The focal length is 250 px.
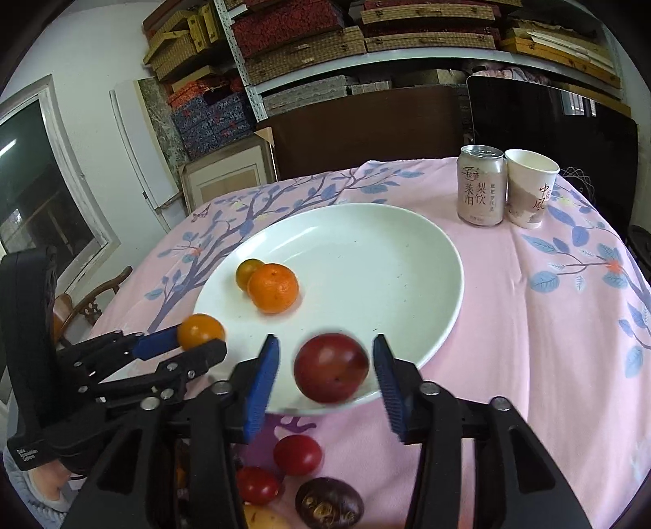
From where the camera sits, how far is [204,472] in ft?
0.134

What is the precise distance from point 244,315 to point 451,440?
0.230 m

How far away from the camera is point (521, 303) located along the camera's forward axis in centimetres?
17.1

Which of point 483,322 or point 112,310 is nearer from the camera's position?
point 483,322

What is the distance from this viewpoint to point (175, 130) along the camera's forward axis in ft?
3.770

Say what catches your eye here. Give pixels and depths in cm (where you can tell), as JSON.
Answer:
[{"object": "pale pink drink can", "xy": [480, 185], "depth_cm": 23.0}, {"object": "dark purple wrinkled fruit", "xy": [328, 508]}, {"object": "blurred dark red round fruit", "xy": [332, 367], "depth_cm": 11.1}, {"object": "white paper cup", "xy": [529, 187], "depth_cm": 19.9}]

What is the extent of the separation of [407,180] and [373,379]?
34.6 centimetres

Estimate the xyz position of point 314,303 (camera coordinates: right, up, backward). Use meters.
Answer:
(-0.012, -0.024, -0.238)

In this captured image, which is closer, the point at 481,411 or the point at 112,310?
the point at 481,411

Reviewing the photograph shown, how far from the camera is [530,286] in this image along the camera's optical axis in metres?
0.178

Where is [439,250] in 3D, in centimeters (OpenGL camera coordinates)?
(10.4, 2.6, -21.7)

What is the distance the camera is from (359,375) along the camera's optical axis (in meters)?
0.117

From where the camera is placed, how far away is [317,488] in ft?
0.349

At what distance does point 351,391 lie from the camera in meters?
0.118

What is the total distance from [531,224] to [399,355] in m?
0.243

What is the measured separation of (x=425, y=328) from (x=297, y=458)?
12.4 cm

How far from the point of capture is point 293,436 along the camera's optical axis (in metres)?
0.135

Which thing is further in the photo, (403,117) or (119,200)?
(119,200)
